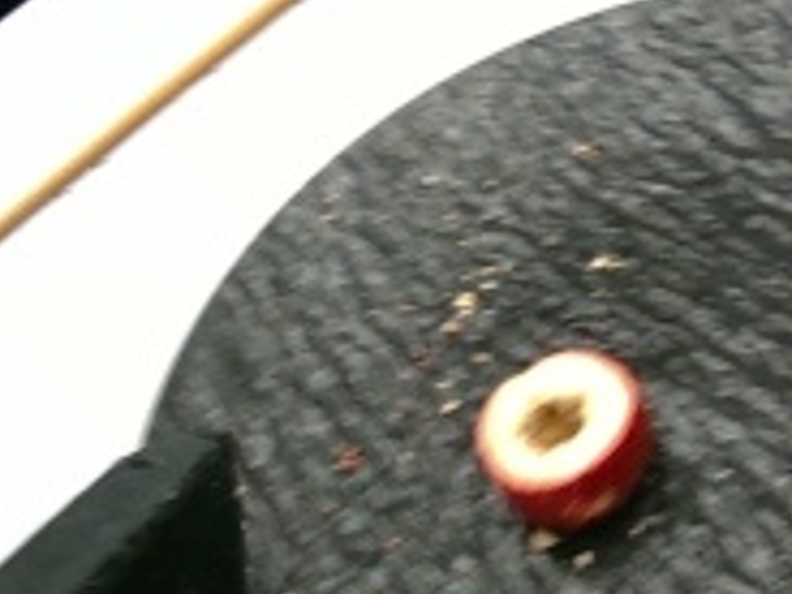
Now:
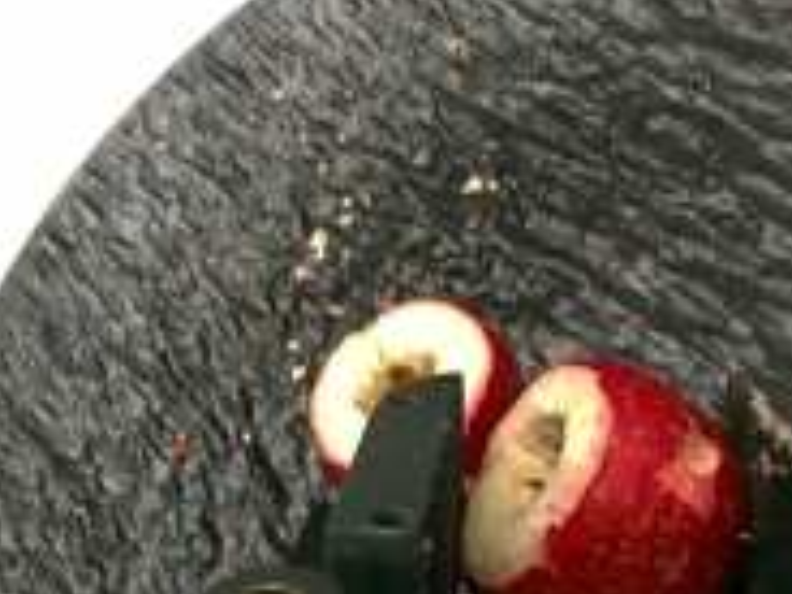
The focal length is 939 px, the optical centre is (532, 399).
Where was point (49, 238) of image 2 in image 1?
[234, 286]
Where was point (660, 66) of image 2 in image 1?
[758, 176]
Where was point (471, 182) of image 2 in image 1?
[596, 260]
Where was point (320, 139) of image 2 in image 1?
[464, 219]
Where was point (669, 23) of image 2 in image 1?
[765, 143]
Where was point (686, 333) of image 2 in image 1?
[781, 388]
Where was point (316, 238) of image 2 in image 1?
[462, 299]
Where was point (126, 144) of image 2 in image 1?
[302, 213]
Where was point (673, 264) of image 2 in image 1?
[770, 334]
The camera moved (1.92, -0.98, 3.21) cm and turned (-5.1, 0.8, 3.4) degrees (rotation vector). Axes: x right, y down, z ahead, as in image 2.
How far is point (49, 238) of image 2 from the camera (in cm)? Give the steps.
In image 1: (234, 286)
Lens distortion: small
Without the rotation = (234, 286) rotated by (5.1, -0.8, -3.4) degrees = (206, 218)
Disparity in x = 206 − 49 = 157 px
Pixels from centre = 206 − 532 = -326 px
Depth = (focal length × move right − pixels from centre × move ahead) / disparity = (939 × 1.92 − (-326) × 3.21) / 157 = (1802.88 − (-1046.46)) / 157 = 2849.34 / 157 = 18.1 cm
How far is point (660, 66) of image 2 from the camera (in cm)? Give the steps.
In image 1: (758, 176)
Lens distortion: small
Without the rotation = (758, 176) rotated by (5.1, -0.8, -3.4) degrees = (733, 73)
Disparity in x = 733 − 660 = 73 px
Pixels from centre = 733 − 532 = 201 px
Depth = (focal length × move right − pixels from centre × move ahead) / disparity = (939 × 1.92 − 201 × 3.21) / 73 = (1802.88 − 645.21) / 73 = 1157.67 / 73 = 15.9 cm
